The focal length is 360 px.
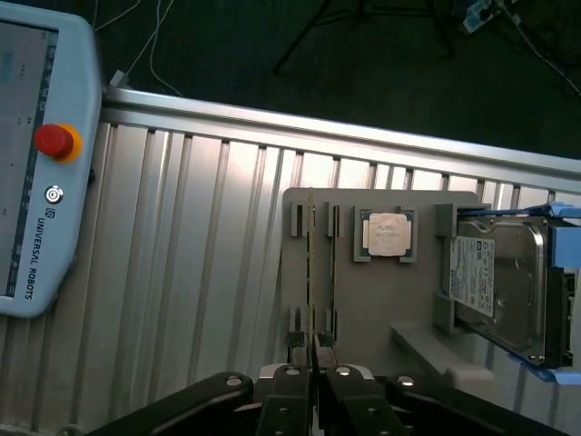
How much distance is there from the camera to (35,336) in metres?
0.376

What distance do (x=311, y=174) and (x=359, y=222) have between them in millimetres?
71

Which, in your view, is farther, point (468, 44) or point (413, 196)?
point (468, 44)

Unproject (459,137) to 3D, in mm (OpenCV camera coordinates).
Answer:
(575, -287, 1200)

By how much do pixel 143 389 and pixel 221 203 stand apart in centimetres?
21.5

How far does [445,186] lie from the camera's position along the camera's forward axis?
0.389 m

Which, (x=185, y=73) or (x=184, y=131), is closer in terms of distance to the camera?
(x=184, y=131)

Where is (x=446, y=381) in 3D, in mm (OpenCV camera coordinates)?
(112, 114, 253)

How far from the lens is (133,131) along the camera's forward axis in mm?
378

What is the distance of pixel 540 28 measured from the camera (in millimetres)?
1230

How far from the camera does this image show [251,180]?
381mm

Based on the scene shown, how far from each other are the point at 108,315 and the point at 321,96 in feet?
3.311

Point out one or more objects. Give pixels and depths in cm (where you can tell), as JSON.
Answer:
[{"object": "ram", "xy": [311, 272]}, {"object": "hard drive", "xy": [500, 282], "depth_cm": 27.1}, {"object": "processor chip", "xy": [388, 233], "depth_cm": 36.3}, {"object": "grey holder", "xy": [381, 308], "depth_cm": 37.7}]

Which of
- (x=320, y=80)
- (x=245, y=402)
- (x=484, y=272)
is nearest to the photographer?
(x=245, y=402)

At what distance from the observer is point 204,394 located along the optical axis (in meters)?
0.090

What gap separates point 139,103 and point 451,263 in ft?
1.188

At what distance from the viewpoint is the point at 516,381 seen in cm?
38.8

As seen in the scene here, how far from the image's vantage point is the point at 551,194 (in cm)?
38.8
